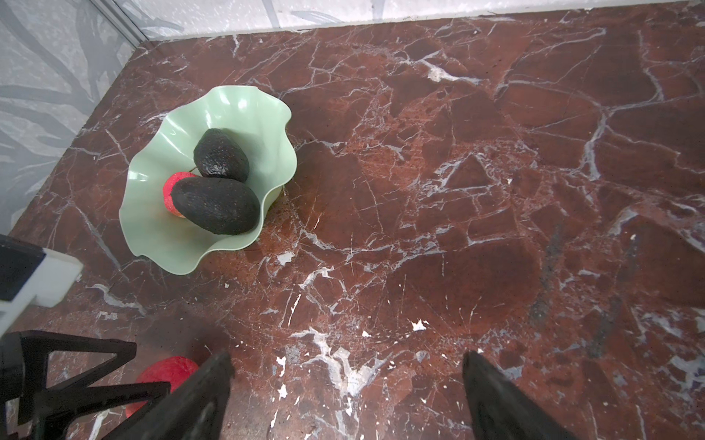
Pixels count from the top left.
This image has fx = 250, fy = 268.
To be level with the fruit bowl seen at (152, 244), the gripper must still advance eighteen centimetres.
Lining my fingers up with the fruit bowl seen at (152, 244) takes a sideways move of twenty-one centimetres to the left.
